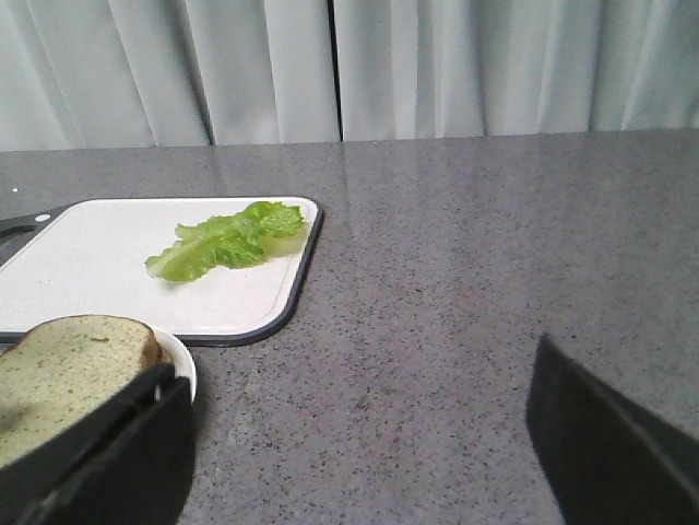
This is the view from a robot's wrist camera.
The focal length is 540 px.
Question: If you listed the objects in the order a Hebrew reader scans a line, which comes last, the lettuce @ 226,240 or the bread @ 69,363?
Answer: The bread.

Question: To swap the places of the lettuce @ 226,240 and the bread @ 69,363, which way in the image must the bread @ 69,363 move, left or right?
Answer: Right.

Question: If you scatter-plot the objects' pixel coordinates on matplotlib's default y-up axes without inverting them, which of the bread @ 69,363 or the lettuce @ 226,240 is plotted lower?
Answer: The lettuce.

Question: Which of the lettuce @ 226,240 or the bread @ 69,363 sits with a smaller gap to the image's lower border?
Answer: The bread.

